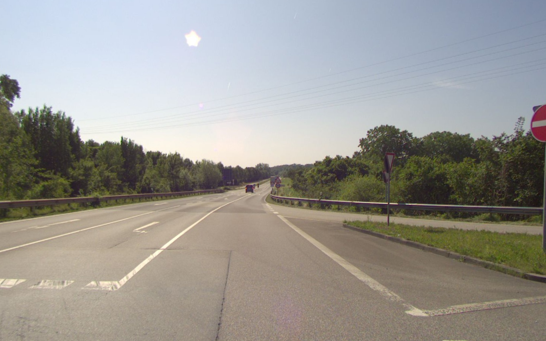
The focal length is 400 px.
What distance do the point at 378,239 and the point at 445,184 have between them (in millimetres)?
20702

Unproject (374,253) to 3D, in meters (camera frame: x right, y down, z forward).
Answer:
(2.28, 1.83, 9.28)

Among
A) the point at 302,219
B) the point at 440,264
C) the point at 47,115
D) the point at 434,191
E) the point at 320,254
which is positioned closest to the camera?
the point at 440,264

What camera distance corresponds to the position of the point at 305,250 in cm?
956

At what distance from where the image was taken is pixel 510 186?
25628mm

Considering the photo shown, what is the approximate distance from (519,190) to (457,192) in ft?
24.1

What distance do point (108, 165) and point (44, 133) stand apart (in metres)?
19.0

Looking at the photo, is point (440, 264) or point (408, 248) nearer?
point (440, 264)

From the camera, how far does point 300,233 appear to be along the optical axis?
12.8 meters

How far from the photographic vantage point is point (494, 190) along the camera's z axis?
26970 millimetres

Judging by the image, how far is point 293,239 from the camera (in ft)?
37.4

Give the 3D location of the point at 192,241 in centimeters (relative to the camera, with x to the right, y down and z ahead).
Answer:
(-215, 183, 1042)

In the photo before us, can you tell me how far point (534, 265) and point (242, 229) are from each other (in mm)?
8444

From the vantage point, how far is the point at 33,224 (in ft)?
45.0

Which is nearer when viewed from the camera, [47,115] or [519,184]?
[519,184]

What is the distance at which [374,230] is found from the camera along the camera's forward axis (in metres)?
13.2

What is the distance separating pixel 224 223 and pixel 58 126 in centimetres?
4088

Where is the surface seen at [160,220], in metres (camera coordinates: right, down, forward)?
(-4.89, 2.10, 16.82)

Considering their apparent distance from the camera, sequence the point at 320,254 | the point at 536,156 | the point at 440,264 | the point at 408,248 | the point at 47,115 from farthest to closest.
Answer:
the point at 47,115 > the point at 536,156 > the point at 408,248 > the point at 320,254 > the point at 440,264

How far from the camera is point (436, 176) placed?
98.8 ft

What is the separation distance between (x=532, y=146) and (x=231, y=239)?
2089cm

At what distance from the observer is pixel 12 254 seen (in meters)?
7.74

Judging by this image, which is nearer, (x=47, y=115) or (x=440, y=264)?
(x=440, y=264)
